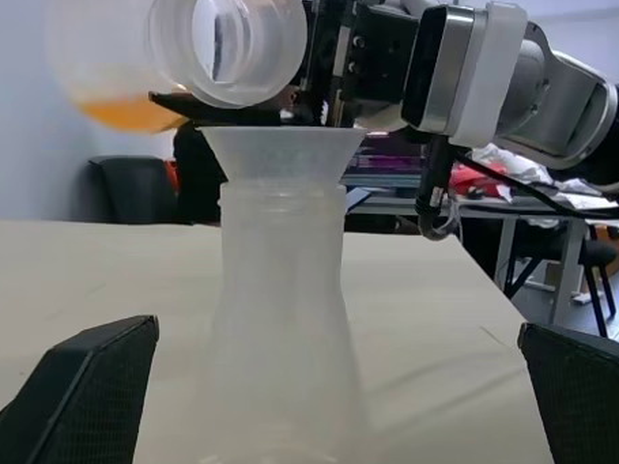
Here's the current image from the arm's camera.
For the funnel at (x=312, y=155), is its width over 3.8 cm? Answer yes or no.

no

